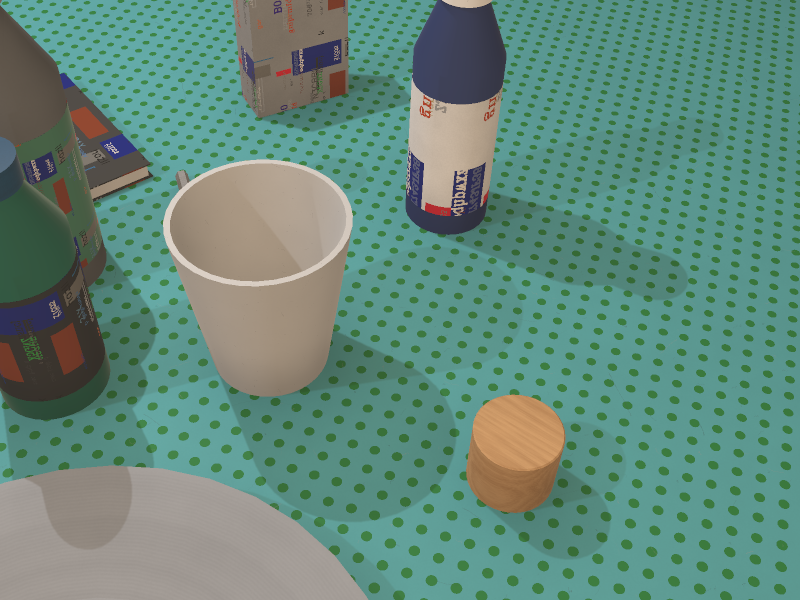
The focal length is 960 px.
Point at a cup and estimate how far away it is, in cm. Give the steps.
Location: (262, 243)
Edge pixels: (234, 163), (318, 374)
Apparent span = √((318 − 234)² + (374 − 163)²) = 227 px
Real span ≈ 11.4 cm
Depth = focal length × real span ÷ apparent span = 960 × 11.4 ÷ 227 = 48.2 cm
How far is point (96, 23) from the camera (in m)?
0.722
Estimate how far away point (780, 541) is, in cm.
44.3
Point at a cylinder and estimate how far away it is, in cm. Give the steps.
Location: (514, 453)
Edge pixels: (503, 511), (526, 396)
Apparent span = √((526 − 503)² + (511 − 396)²) = 117 px
Real span ≈ 5.4 cm
Depth = focal length × real span ÷ apparent span = 960 × 5.4 ÷ 117 = 44.3 cm
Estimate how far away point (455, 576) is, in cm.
42.5
